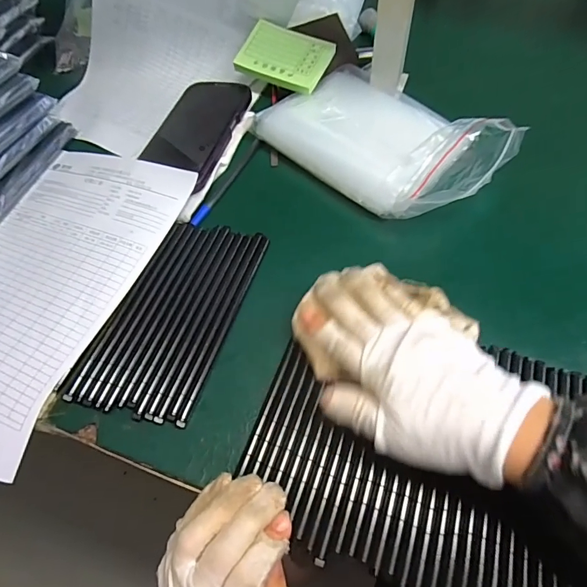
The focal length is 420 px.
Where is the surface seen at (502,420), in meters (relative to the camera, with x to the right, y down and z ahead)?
(0.106, 0.065, 0.215)

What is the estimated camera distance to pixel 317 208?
40.3cm

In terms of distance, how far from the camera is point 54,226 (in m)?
0.41

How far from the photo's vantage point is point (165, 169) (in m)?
0.41

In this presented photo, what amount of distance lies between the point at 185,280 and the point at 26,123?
0.26 m

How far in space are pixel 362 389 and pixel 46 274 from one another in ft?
0.97

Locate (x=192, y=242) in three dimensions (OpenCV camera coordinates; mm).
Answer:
(-92, -46, 383)

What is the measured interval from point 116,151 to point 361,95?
0.28m

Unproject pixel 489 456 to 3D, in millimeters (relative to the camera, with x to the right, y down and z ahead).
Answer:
(99, 82, 214)

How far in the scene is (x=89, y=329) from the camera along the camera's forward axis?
0.34m

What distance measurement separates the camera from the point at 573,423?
0.21 m

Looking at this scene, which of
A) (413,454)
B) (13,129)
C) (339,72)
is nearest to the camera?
(413,454)

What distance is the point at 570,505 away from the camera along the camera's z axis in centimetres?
19.1

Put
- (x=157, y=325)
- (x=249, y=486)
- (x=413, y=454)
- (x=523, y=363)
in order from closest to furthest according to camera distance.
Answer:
(x=413, y=454)
(x=249, y=486)
(x=523, y=363)
(x=157, y=325)

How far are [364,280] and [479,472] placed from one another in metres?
0.15

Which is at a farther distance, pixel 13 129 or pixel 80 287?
pixel 13 129

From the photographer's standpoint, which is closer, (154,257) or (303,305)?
(303,305)

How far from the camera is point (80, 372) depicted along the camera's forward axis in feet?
1.05

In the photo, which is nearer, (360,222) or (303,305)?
(303,305)

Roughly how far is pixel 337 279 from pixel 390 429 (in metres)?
0.13

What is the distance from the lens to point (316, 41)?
1.571 feet

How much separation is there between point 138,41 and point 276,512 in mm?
549

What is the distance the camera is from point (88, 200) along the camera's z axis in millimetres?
413
